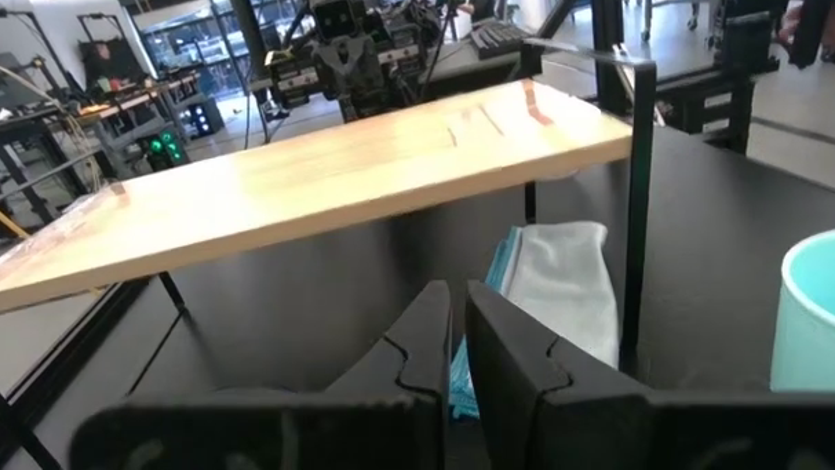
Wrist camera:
Operator: How much farther forward along the gripper's pointing direction is the turquoise mug at (813, 359) than the fingertips?
Robot: Roughly 2.0in
Operator: Which way should the end effector shift to line up with the turquoise mug at (813, 359), left or right?
Robot: Right
Operator: up or down in the cam view to aim at the turquoise mug at (813, 359)
Robot: Down
